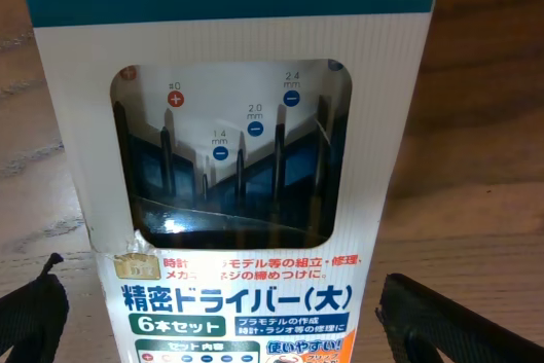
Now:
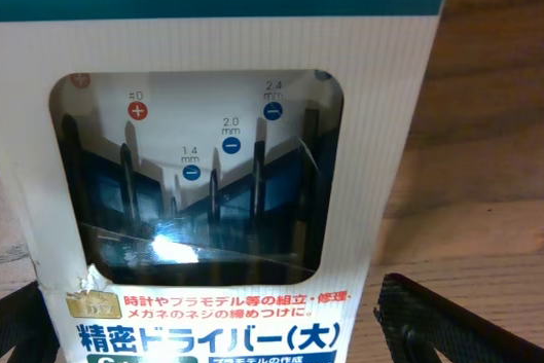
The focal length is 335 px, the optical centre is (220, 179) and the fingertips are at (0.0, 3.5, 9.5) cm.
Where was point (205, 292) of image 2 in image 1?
[234, 255]
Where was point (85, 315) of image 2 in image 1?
[129, 276]
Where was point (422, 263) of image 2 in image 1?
[427, 242]
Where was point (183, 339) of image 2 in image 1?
[213, 299]
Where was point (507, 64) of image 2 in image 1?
[499, 58]
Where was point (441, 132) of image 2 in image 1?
[442, 118]
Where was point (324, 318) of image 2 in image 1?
[337, 280]
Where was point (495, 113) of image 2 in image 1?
[490, 102]
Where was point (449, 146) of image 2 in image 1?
[450, 131]
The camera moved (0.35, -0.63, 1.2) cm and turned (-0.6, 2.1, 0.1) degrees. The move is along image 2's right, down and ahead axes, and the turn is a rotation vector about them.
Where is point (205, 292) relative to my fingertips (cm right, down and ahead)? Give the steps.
Same point in image 1: (234, 255)
Lens distortion: small
Without the rotation = (234, 255) rotated by (0.6, -2.1, -0.1) degrees = (222, 251)
Disparity in y = 251 - 292 = -41 px
Pixels from centre = 251 - 179 = 72 px
Depth = (focal length * move down - pixels from centre * move ahead) / disparity = (335 * (-0.63) - 72 * 1.2) / (-41) = (-211.05 - 86.4) / (-41) = -297.45 / (-41) = 7.3 cm
Right of the camera = (x - centre x) * depth / focal length = (205 - 220) * 7.3 / 335 = -0.3 cm
Down from the camera = (y - centre y) * depth / focal length = (292 - 179) * 7.3 / 335 = 2.5 cm
From the fingertips = (right, down, depth) - fingertips = (-0.3, 2.5, 7.3) - (0.0, 3.5, 9.5) = (-0.3, -1.0, -2.2) cm
Between the fingers? no
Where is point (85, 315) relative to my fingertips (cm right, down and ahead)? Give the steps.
Same point in image 1: (129, 276)
Lens distortion: small
Without the rotation = (129, 276) rotated by (0.6, -2.1, -0.1) degrees = (116, 273)
Disparity in y = 273 - 315 = -42 px
Pixels from centre = 273 - 179 = 94 px
Depth = (focal length * move down - pixels from centre * move ahead) / disparity = (335 * (-0.63) - 94 * 1.2) / (-42) = (-211.05 - 112.8) / (-42) = -323.85 / (-42) = 7.7 cm
Right of the camera = (x - centre x) * depth / focal length = (85 - 220) * 7.7 / 335 = -3.1 cm
Down from the camera = (y - centre y) * depth / focal length = (315 - 179) * 7.7 / 335 = 3.1 cm
From the fingertips = (right, down, depth) - fingertips = (-3.1, 3.1, 7.7) - (0.0, 3.5, 9.5) = (-3.1, -0.4, -1.8) cm
Between the fingers? maybe
